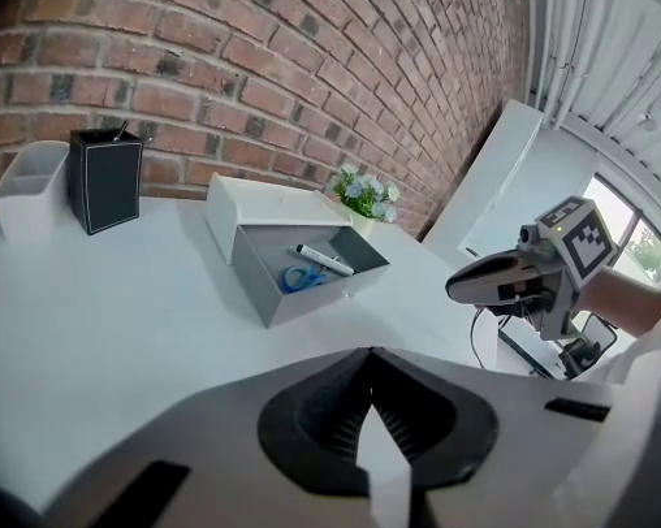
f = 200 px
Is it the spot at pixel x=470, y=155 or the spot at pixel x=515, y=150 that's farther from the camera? The spot at pixel x=470, y=155 is further.
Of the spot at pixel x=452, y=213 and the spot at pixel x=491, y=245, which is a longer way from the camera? I'd go with the spot at pixel x=491, y=245.
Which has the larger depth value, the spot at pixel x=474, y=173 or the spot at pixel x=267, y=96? The spot at pixel x=474, y=173 is more distant.
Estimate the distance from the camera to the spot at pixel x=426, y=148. 72.8cm, roughly.
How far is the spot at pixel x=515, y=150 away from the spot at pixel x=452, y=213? Around 63.8cm.
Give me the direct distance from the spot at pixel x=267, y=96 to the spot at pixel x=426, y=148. I'd say 72.5cm.
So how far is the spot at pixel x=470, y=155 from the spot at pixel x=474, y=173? Around 19.5cm.
